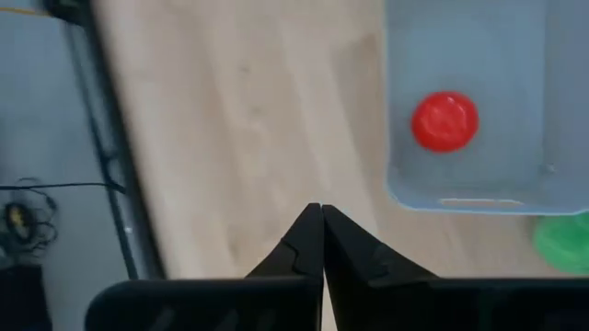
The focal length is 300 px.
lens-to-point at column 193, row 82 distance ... 14.6in
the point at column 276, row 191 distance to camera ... 13.7in
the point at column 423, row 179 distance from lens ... 11.4in
